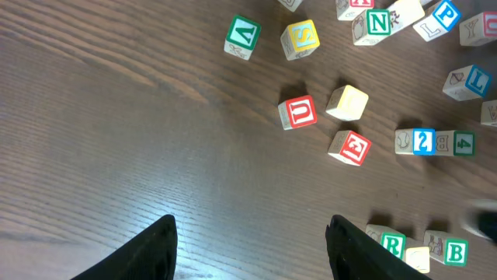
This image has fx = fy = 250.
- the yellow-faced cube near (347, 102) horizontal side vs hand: right
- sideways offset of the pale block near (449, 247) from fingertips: right by 0.232 m
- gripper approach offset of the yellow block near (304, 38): 0.218 m
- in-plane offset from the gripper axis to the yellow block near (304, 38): right by 0.058 m and up by 0.052 m
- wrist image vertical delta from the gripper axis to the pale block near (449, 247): down by 0.168 m
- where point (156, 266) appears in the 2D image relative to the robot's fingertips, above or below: below
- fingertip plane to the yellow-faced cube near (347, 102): 0.194 m
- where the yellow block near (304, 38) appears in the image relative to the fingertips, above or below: above
